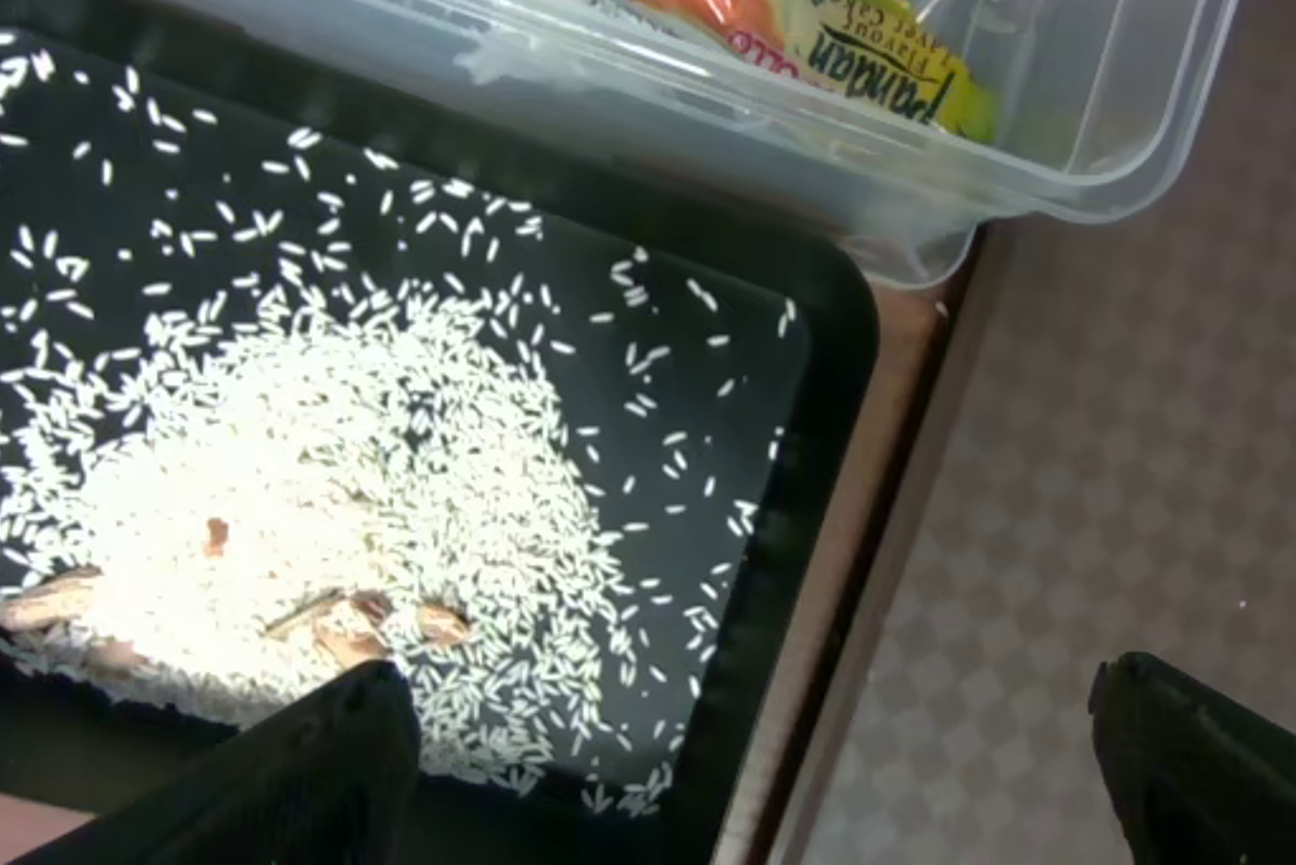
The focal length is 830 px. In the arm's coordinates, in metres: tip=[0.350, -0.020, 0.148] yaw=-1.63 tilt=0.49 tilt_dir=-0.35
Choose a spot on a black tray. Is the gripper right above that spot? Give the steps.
Black tray: pixel (36, 739)
Spot straight below the gripper: (668, 529)
Offset right in the picture ≈ -0.168 m
Offset up in the picture ≈ -0.053 m
Picture right, in the arm's axes = (cos(yaw), sin(yaw)) = (cos(-1.63), sin(-1.63)) = (-0.059, -0.998)
Picture up, in the arm's axes = (-sin(yaw), cos(yaw)) = (0.998, -0.059)
Move = offset right × picture right + offset up × picture up = -0.168 × (-0.059, -0.998) + (-0.053) × (0.998, -0.059) = (-0.043, 0.171) m
New position = tip + move = (0.350, -0.020) + (-0.043, 0.171) = (0.307, 0.151) m
Distance to move = √((-0.043)² + 0.171²) = 0.176 m
Lined up (within 0.02 m)? 0.176 ≥ 0.02, so no
